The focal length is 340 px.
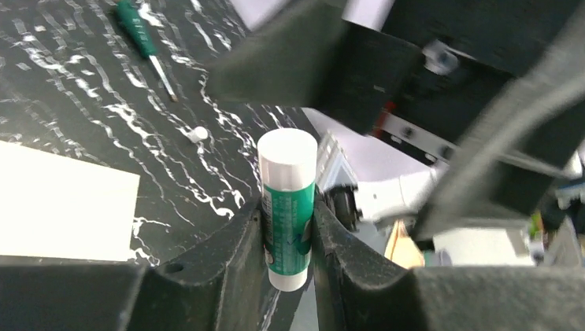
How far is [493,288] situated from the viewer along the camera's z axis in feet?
0.106

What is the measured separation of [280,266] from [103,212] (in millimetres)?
345

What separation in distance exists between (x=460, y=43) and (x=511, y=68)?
2.4 centimetres

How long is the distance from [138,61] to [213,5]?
0.842ft

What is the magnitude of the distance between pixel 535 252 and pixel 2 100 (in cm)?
111.3

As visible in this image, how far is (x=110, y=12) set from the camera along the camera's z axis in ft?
1.609

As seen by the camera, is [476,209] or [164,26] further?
[164,26]

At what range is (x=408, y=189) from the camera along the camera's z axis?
1.807 feet

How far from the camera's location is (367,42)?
0.554ft

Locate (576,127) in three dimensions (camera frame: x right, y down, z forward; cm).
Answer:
(10.2, -1.4, 12.0)

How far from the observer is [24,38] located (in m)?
0.389

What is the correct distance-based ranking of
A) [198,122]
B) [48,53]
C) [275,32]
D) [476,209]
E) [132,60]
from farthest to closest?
[198,122], [132,60], [48,53], [275,32], [476,209]

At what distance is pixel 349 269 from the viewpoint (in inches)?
2.84

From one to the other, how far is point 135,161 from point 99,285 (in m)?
0.465

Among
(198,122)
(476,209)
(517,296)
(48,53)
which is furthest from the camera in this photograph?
(198,122)

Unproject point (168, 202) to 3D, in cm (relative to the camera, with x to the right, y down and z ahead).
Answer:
(-17.4, 5.2, 47.6)

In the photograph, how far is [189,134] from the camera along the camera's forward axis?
0.539 m

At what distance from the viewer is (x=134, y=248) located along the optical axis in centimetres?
42.0

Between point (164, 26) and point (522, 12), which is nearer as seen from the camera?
point (522, 12)

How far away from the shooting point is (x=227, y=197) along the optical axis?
56.5 centimetres

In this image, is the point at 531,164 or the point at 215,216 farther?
the point at 215,216

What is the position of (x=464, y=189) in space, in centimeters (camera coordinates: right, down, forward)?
(4.6, 0.6, 9.0)

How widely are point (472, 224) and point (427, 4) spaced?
10.4cm
